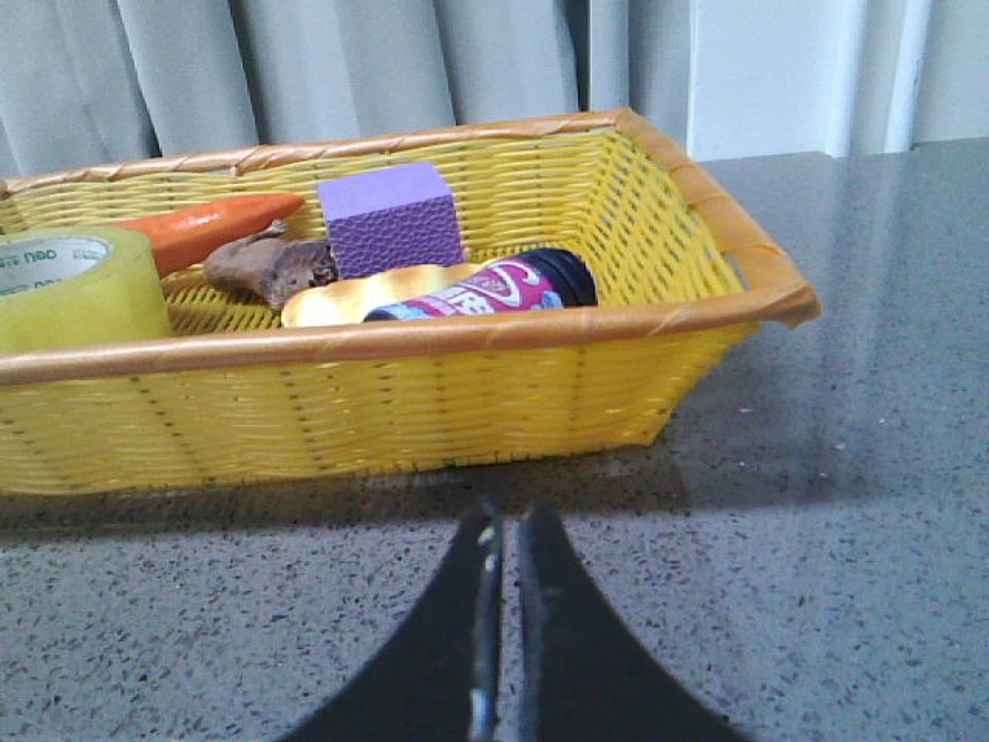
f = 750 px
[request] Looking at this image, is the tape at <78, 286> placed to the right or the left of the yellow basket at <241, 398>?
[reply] left
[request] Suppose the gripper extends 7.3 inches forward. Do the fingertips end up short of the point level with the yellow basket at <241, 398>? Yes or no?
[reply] no
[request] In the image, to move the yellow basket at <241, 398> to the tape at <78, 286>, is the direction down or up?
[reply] up
